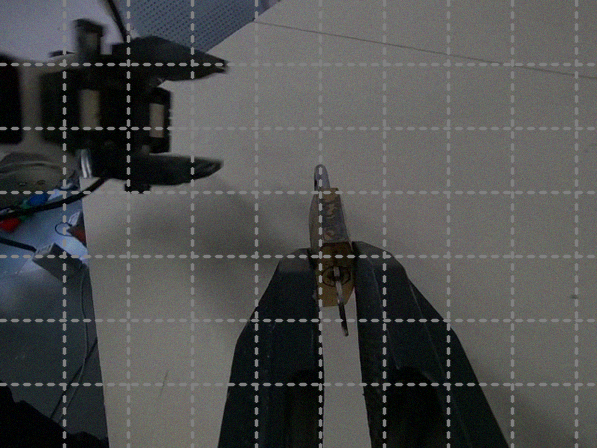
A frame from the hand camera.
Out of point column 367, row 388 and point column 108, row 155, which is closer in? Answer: point column 367, row 388
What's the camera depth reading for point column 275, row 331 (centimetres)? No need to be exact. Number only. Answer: 7
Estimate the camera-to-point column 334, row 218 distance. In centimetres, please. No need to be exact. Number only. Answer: 10
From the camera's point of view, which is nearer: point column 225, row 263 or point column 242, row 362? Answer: point column 242, row 362
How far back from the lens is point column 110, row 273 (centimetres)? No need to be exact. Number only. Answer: 31
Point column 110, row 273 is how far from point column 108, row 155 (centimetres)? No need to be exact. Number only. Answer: 16
